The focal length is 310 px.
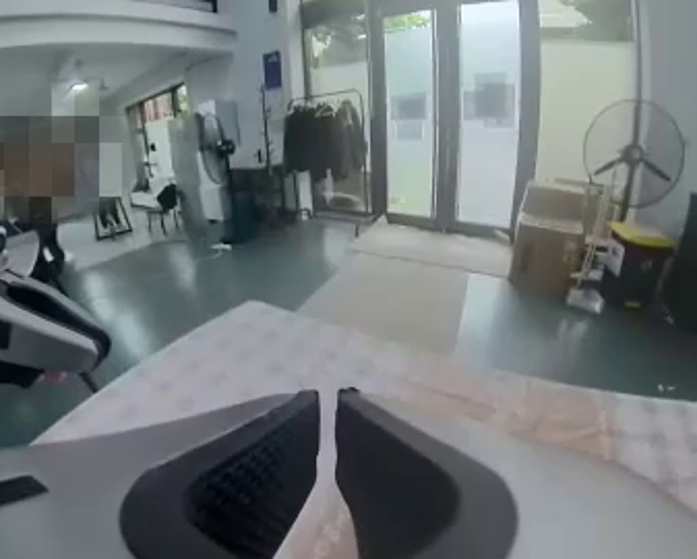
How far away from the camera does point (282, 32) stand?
280.5 centimetres

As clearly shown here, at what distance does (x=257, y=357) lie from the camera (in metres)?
0.581

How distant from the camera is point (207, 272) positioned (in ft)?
8.719

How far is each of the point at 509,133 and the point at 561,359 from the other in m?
2.103

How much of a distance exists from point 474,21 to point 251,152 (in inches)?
119.13

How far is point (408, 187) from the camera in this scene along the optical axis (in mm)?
3326

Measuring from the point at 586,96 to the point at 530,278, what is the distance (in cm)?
170.1

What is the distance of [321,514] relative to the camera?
33.0cm

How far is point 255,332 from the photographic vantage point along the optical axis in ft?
2.133

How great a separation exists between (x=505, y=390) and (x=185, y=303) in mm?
2270

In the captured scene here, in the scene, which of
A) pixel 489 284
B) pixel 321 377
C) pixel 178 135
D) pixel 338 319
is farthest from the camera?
pixel 178 135

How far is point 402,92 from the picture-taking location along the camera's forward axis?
9.379 ft

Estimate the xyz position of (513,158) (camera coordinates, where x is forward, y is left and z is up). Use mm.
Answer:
(2645, -1615, 1124)

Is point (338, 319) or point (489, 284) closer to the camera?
point (338, 319)

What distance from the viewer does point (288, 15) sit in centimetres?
269.8

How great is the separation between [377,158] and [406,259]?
4.321ft

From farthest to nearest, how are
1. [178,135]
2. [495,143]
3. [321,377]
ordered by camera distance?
[178,135] → [495,143] → [321,377]

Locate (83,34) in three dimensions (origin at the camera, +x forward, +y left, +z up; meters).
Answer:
(1.756, 2.491, 2.200)

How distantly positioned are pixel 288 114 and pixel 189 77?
233.8 cm

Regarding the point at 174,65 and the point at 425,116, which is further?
the point at 174,65

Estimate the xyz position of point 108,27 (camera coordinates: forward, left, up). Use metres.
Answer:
(1.919, 2.361, 2.376)

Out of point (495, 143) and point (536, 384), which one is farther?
point (495, 143)

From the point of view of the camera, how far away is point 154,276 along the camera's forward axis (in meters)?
2.576
